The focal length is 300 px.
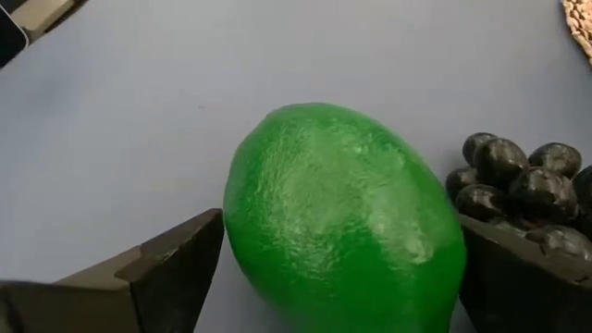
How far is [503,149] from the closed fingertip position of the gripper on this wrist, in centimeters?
7.2

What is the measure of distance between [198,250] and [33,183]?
100mm

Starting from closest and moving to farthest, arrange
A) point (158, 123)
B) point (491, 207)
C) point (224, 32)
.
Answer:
point (491, 207) → point (158, 123) → point (224, 32)

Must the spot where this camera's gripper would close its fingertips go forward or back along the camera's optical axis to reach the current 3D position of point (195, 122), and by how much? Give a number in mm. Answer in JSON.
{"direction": "forward", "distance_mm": 45}

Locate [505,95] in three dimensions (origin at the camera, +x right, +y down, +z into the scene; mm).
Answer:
(129, -45, 184)

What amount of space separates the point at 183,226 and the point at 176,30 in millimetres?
155

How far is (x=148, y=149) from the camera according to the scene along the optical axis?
144mm

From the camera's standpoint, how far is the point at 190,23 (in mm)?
196

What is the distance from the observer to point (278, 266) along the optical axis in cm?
7.1

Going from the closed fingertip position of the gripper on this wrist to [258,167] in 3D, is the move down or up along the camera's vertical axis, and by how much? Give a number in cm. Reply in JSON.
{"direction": "up", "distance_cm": 1.8}

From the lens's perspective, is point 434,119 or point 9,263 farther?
point 434,119

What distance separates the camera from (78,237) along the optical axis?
0.120m

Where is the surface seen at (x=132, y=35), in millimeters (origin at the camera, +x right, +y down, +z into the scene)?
(-103, -83, 185)

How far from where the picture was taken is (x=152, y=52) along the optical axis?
17.9 cm

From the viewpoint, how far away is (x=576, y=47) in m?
0.216

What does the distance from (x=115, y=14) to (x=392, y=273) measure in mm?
228

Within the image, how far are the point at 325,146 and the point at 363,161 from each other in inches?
0.40

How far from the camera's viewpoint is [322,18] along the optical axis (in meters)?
0.212

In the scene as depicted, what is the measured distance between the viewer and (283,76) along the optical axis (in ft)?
0.583

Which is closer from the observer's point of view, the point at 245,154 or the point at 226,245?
the point at 245,154

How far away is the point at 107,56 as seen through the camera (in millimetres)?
174

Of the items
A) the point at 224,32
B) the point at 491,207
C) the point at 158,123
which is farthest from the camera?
the point at 224,32

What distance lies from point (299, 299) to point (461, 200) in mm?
80

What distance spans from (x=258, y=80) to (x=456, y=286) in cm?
14.2

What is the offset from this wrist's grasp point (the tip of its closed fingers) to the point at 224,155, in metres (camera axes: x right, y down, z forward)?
(-0.046, -0.024, 0.036)

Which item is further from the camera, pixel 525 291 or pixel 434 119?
pixel 434 119

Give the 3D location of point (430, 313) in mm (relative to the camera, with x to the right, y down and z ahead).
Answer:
(30, 33, 67)
